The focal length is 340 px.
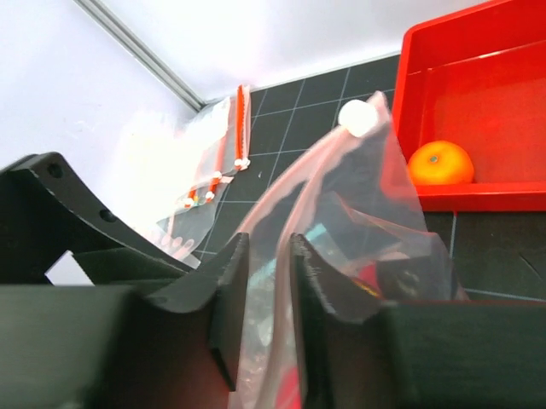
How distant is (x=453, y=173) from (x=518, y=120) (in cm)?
13.0

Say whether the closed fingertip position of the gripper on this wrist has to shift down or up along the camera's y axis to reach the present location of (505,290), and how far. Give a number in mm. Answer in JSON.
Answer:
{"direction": "down", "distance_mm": 73}

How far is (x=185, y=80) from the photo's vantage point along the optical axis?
88.9 centimetres

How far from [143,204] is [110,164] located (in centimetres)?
12.0

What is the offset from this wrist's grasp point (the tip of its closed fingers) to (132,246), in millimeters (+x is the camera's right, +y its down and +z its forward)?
(-69, 4, 20)

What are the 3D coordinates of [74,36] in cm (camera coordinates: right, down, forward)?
(-42.4, -35.7, 70.2)

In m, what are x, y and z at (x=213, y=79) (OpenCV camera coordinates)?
(-0.155, -0.318, 0.850)

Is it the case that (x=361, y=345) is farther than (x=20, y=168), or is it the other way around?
(x=20, y=168)

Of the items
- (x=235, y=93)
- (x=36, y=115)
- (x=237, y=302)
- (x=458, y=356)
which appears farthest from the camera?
(x=235, y=93)

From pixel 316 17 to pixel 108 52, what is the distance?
0.484 meters

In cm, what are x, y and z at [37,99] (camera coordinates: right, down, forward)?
(-46.8, -20.8, 65.4)

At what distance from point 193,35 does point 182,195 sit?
0.356 metres

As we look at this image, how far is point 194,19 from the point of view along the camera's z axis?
0.694 m

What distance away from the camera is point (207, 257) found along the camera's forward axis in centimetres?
62.0

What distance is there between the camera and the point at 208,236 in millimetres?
648

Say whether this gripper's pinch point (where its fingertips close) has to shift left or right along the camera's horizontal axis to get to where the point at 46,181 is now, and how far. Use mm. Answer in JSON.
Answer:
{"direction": "left", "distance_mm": 105}

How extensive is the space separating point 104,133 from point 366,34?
598 mm

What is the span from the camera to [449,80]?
0.501m

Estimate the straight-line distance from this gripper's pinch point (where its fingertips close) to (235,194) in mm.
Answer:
519

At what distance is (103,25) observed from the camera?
743 millimetres

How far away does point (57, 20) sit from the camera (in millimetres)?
677

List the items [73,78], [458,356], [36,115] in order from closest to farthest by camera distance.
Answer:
[458,356] < [36,115] < [73,78]

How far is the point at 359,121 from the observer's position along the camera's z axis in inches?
5.53

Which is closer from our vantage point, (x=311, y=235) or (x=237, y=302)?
(x=237, y=302)

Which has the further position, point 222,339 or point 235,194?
point 235,194

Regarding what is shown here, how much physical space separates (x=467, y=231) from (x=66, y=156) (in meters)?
0.748

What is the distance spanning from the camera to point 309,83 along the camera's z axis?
0.697m
